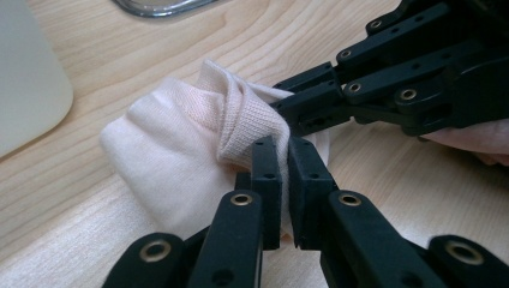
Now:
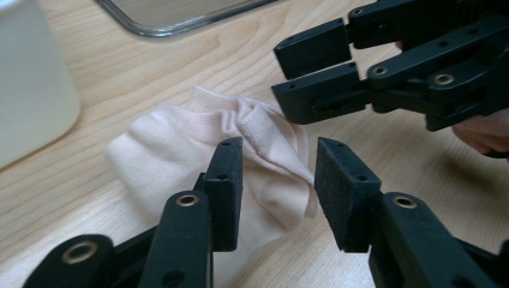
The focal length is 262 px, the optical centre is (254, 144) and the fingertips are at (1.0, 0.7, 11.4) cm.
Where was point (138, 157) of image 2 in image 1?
[138, 144]
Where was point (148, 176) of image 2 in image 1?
[149, 167]
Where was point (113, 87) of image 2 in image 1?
[110, 73]
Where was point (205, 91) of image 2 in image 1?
[216, 67]
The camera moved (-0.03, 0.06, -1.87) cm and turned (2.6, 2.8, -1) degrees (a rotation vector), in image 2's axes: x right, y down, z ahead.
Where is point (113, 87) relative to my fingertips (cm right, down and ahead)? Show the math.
In image 1: (110, 73)
Lens distortion: small
Without the rotation = (110, 73) rotated by (-2.6, -2.8, 1) degrees = (96, 81)
Parallax in x = 96 - 113 = -17 px
Pixels from centre = 96 - 254 = -158 px
Depth = (focal length · move right - pixels from centre · move ahead) / parallax = (262 · (-0.03) - (-158) · (-1.87)) / (-17) = (-7.86 - 295.46) / (-17) = -303.32 / (-17) = 17.8 cm
Right of the camera = (x - centre x) · depth / focal length = (113 - 254) · 17.8 / 262 = -9.6 cm
Down from the camera = (y - centre y) · depth / focal length = (87 - 144) · 17.8 / 262 = -3.9 cm
Offset = (right, down, depth) - fingertips = (-9.6, -3.9, 17.8) - (1.0, 0.7, 11.4) = (-10.6, -4.6, 6.4) cm
Between the fingers? no
